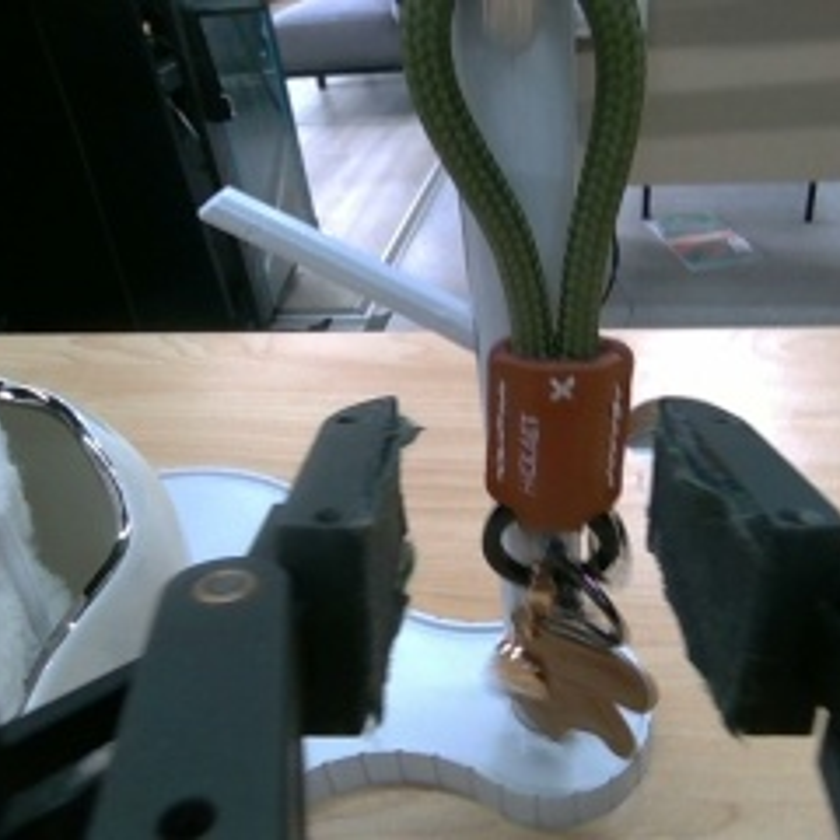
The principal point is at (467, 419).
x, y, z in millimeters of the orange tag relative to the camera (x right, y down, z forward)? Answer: 14, -3, 125
